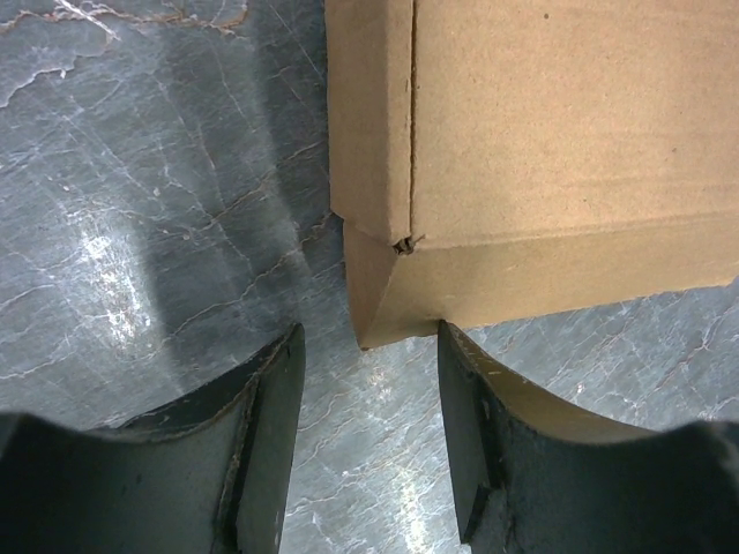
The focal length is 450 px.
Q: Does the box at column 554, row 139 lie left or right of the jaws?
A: Right
